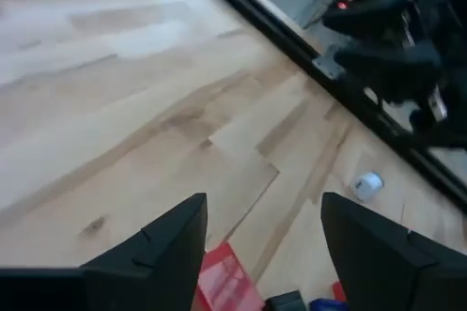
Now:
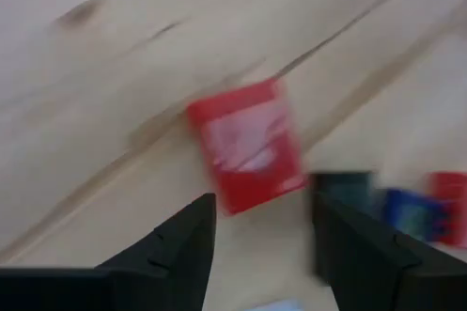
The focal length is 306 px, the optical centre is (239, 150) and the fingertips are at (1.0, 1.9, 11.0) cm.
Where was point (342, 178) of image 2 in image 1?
[283, 296]
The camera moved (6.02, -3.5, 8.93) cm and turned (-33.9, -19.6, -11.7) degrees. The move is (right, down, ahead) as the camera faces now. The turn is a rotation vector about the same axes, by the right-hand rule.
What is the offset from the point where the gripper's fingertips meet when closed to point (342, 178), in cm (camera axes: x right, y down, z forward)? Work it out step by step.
Match in image 1: (283, 296)
Lens distortion: small
Corrected for the turn = (283, 296) rotated by (33.9, 19.6, 11.7) degrees = (378, 126)
Parallax in y = 126 - 178 = -52 px
Pixels from centre = 126 - 150 = -24 px
Depth = (focal length · move down - pixels from centre · move ahead) / parallax = (306 · (-3.5) - (-24) · 8.93) / (-52) = (-1071 - (-214.32)) / (-52) = -856.68 / (-52) = 16.5 cm
Right of the camera = (x - centre x) · depth / focal length = (342 - 239) · 16.5 / 306 = 5.6 cm
Down from the camera = (y - centre y) · depth / focal length = (178 - 150) · 16.5 / 306 = 1.5 cm
Offset = (right, down, depth) - fingertips = (5.6, 1.5, 16.5) - (1.0, 1.9, 11.0) = (4.6, -0.4, 5.5) cm
Would the fingertips close on that exact spot? no
